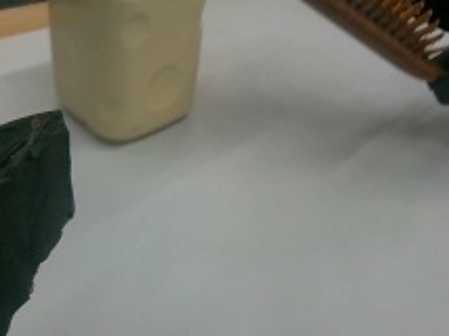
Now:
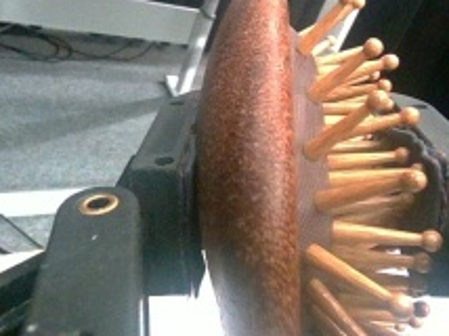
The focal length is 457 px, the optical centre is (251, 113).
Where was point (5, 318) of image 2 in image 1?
on the gripper
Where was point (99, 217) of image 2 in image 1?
on the gripper
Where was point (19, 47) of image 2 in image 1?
out of view
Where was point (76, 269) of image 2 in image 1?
on the gripper
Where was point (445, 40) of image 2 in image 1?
out of view
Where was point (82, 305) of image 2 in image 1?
on the gripper
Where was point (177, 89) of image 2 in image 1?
out of view
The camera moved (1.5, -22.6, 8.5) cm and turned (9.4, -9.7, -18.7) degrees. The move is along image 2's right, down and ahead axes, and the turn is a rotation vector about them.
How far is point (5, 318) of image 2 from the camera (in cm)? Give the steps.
In image 1: it moves with the camera, so can't triangulate
Depth by eye ≈ 6.3 cm
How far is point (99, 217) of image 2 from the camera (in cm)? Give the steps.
In image 1: it moves with the camera, so can't triangulate
Depth by eye ≈ 7.0 cm
